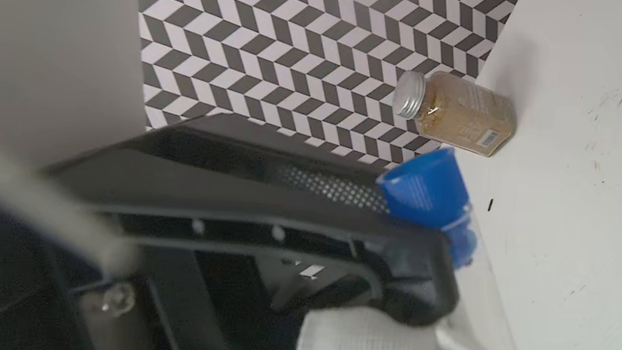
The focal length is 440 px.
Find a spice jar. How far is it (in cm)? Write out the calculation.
Pixel: (460, 114)
Endpoints: (394, 90), (514, 131)
Span in the image = sqrt((514 - 394)^2 + (131 - 90)^2) = 127 px
Actual span ≈ 11.8 cm
Depth = focal length * actual span / span in the image = 440 * 11.8 / 127 = 40.9 cm
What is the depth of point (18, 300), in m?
0.089
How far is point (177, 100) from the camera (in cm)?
52.1
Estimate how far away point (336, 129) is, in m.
0.575
